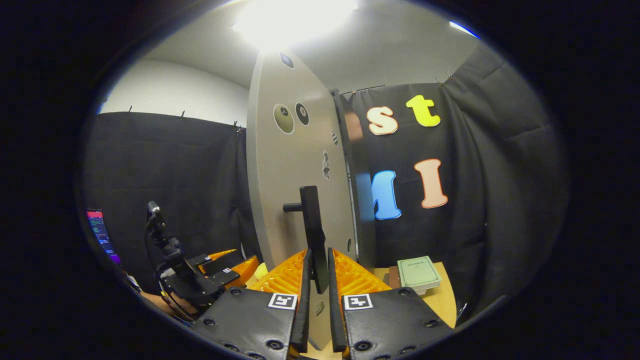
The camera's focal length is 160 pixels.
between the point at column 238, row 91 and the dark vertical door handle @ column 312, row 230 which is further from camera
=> Farther: the point at column 238, row 91
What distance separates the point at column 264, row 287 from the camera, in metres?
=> Depth: 0.072 metres.
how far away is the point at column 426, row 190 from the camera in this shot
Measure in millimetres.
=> 697 millimetres or so.
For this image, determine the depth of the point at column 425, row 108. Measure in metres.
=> Somewhere near 0.688 metres.
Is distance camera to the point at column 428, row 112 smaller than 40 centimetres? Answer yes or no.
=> No.
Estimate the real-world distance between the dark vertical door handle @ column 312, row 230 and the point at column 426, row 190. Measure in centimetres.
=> It's about 79.0 centimetres.
